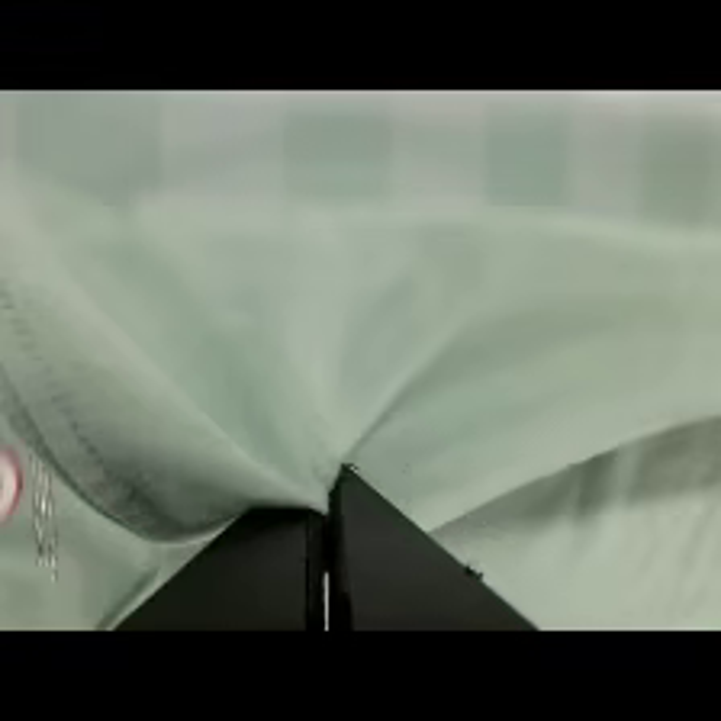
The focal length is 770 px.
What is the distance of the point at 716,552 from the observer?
0.352 metres

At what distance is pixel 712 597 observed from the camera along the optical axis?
1.162 ft
